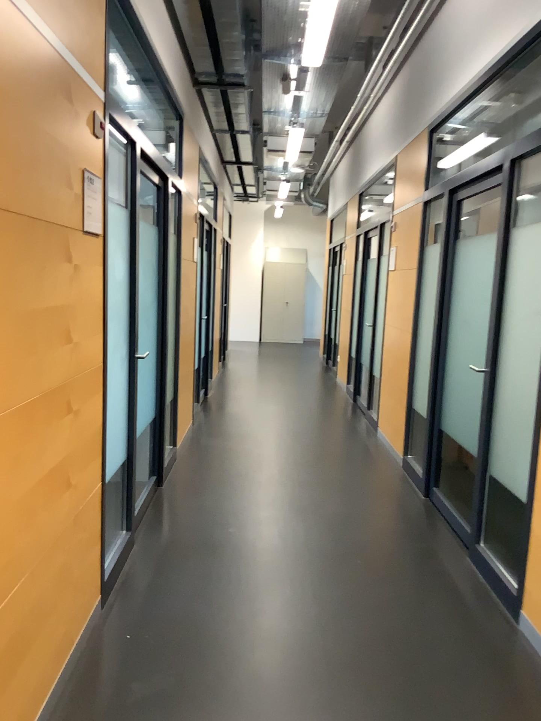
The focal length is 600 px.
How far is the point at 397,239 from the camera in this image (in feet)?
16.3

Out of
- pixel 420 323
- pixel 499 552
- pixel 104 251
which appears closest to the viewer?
pixel 104 251

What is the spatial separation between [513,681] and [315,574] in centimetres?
99

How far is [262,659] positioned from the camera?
89.0 inches

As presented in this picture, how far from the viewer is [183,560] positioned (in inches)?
119

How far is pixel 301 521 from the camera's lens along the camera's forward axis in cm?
358

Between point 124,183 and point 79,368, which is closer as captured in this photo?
point 79,368

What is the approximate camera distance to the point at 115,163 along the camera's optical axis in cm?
252

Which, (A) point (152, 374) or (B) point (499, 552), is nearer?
(B) point (499, 552)

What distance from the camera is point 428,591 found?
282 cm

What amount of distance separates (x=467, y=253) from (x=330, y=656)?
2.61 meters

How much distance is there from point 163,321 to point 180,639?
7.06 ft

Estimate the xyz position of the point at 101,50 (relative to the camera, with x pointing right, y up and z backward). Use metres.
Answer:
(-0.63, 1.14, -2.21)

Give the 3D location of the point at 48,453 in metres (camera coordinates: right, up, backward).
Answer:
(-0.69, -0.29, -1.84)

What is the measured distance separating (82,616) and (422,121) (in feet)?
13.1

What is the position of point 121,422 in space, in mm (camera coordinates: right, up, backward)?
(-728, -310, -2896)

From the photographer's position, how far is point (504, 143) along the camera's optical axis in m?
2.96

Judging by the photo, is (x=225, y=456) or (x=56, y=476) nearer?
(x=56, y=476)

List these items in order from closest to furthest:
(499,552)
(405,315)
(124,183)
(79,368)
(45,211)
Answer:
(45,211) < (79,368) < (124,183) < (499,552) < (405,315)

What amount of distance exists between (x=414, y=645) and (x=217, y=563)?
1.05 m

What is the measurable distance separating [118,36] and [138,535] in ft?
8.03

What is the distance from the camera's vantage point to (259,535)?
3352 millimetres

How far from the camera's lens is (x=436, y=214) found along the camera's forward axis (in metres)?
4.10
